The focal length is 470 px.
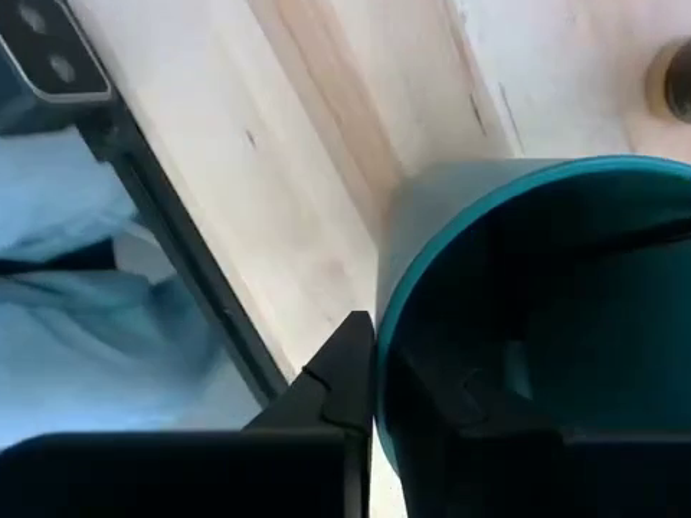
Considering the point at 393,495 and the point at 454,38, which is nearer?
the point at 454,38

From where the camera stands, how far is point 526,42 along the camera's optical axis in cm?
18.1

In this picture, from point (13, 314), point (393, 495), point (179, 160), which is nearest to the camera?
point (179, 160)

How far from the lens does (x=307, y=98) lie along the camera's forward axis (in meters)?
0.193

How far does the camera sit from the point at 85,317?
0.433 metres

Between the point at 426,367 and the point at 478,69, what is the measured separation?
0.488 ft

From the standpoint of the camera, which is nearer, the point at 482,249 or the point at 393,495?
the point at 482,249

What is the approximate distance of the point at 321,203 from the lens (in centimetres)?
20.7

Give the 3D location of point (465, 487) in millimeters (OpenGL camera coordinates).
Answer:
(14, -27, -57)

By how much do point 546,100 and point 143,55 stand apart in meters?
0.165

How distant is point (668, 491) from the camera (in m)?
0.036

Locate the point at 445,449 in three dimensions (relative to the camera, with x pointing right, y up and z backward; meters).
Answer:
(0.013, -0.025, -0.063)

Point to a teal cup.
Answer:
(575,317)

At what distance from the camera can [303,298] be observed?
0.730 ft

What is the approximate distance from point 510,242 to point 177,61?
15.5cm

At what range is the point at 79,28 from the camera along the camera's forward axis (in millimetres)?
181

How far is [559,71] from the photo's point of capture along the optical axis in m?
0.184

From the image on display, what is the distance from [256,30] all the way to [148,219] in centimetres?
9.5
